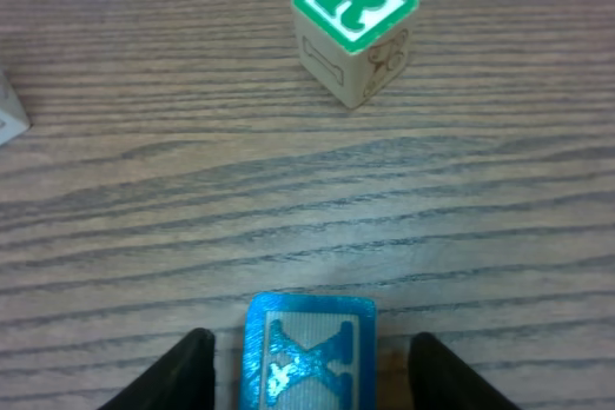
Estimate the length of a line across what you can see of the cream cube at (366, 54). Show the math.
True span ≈ 3.8 cm
Endpoints: (299, 54), (408, 54)
Apparent span = 408 − 299 = 109 px
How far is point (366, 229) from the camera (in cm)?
12.6
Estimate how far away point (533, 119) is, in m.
0.14
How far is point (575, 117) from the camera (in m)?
0.13
